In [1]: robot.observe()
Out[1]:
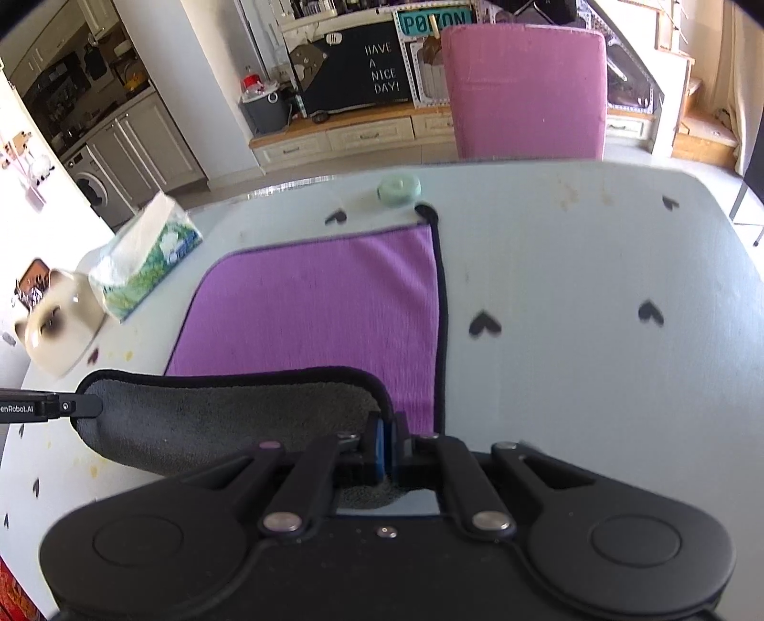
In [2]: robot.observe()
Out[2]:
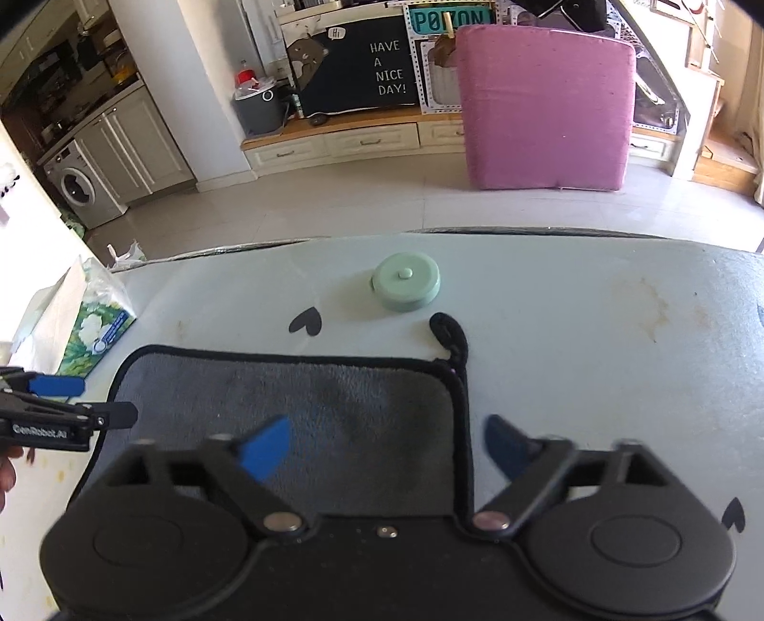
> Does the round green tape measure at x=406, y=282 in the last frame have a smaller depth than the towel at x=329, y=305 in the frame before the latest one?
yes
